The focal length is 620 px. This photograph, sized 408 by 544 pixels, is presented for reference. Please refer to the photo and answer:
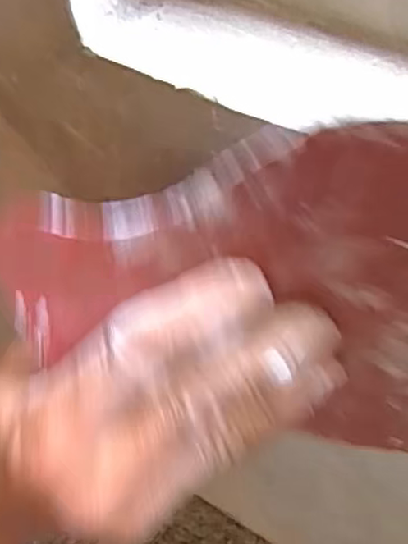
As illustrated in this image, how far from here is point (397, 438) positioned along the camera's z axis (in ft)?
0.838

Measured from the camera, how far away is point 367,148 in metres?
0.151

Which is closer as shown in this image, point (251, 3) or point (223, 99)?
point (223, 99)

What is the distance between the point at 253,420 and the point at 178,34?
131 millimetres

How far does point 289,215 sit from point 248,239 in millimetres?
17

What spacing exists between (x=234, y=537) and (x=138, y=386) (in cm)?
46.9

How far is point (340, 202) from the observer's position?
0.169m

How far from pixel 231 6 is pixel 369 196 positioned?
0.262 ft

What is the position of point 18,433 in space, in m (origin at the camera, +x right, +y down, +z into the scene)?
(-0.062, 0.054, 0.203)

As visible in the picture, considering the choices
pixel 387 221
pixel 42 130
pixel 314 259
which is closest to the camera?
pixel 387 221

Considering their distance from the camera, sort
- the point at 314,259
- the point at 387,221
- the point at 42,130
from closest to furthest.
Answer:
the point at 387,221 → the point at 314,259 → the point at 42,130

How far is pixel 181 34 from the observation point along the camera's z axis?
19.4cm

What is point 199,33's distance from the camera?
192 mm

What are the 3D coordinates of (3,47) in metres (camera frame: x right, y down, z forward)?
(-0.068, -0.076, 0.218)

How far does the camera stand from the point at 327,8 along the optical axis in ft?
0.597

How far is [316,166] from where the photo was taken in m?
0.163

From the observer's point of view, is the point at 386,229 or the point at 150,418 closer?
the point at 386,229

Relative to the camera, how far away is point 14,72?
225mm

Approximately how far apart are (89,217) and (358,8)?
97mm

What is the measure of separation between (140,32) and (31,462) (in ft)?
0.462

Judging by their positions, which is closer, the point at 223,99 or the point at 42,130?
the point at 223,99

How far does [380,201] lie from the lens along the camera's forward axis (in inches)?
6.38

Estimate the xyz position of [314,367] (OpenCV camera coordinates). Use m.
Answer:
(0.039, 0.033, 0.213)
